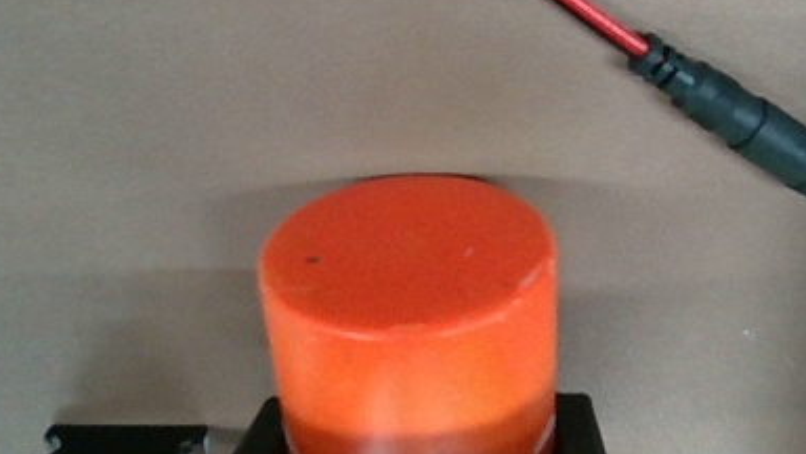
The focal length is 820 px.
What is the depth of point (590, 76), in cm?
14.2
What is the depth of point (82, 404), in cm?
16.6
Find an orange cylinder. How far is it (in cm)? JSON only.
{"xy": [406, 289], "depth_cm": 11.9}
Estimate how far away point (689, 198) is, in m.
0.153
